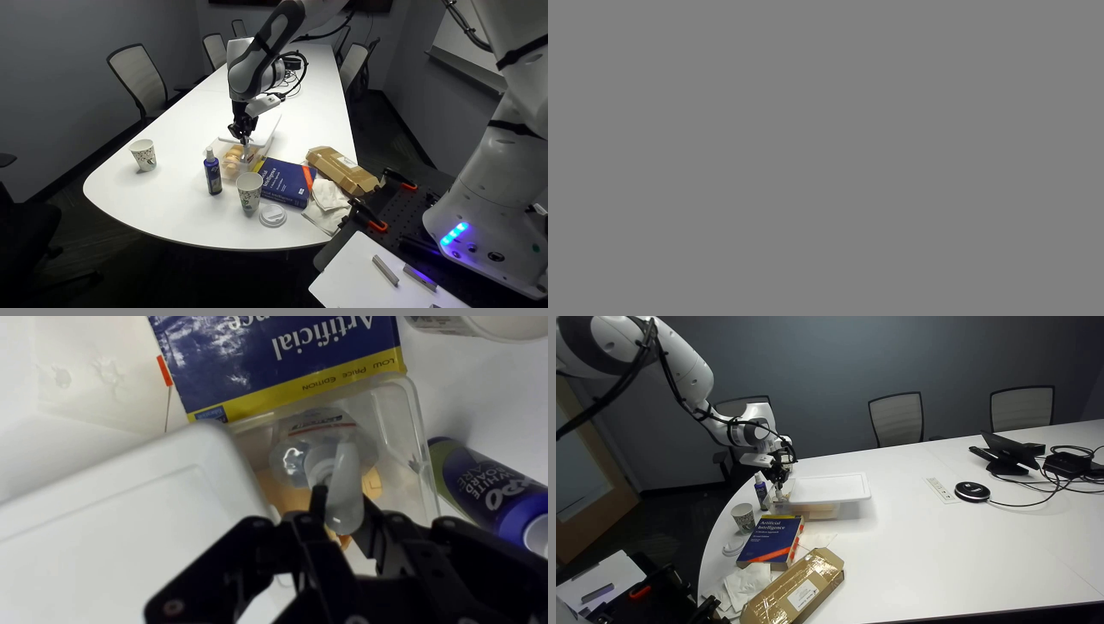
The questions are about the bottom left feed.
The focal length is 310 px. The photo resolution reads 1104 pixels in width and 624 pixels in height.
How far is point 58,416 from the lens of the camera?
307 millimetres

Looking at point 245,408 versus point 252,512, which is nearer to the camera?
point 252,512

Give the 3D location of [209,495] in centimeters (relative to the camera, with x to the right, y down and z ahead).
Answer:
(-4.3, 1.6, 20.2)

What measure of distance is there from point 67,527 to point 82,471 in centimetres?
4.1

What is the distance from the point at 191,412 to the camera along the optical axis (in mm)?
264

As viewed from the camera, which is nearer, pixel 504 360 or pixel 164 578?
pixel 164 578

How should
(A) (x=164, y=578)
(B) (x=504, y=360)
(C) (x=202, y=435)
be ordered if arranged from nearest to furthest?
(C) (x=202, y=435) → (A) (x=164, y=578) → (B) (x=504, y=360)

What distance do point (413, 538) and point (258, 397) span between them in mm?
184

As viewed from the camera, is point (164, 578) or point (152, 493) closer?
point (152, 493)

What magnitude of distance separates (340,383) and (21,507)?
240 millimetres

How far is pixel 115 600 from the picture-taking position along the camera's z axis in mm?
229

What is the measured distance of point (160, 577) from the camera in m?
0.224

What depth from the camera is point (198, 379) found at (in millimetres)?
256

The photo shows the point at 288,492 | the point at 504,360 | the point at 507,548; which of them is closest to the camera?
the point at 507,548

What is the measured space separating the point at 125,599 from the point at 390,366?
26.8cm

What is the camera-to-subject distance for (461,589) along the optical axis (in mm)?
81

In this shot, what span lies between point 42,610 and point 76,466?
0.485 feet

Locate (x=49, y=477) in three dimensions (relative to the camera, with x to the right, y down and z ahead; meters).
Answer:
(-0.237, 0.006, 0.328)

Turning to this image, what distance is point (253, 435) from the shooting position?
0.910 feet

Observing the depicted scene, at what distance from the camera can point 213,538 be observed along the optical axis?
0.213m

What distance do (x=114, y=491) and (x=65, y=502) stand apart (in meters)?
0.033

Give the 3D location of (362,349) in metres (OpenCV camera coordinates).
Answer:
(0.068, -0.095, 0.246)

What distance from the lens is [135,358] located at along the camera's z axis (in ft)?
0.944
